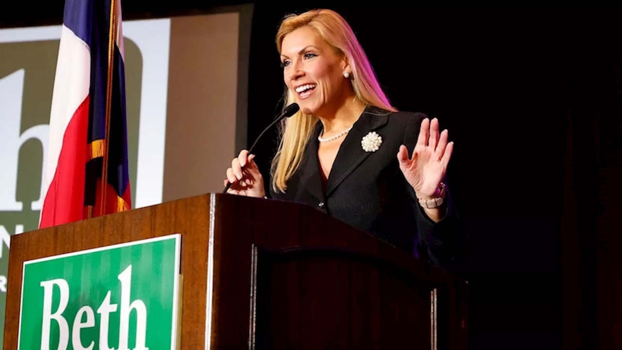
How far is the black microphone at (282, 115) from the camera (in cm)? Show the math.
Opposite edges: (298, 105), (222, 191)
True size parallel to the image plane ~ 26.9 cm
Size in pixels = sqrt((298 - 222)**2 + (191 - 105)**2) = 115 px
Focal length ~ 1930 px
Distance = focal length * true size / size in pixels = 1930 * 26.9 / 115 = 451.5 cm
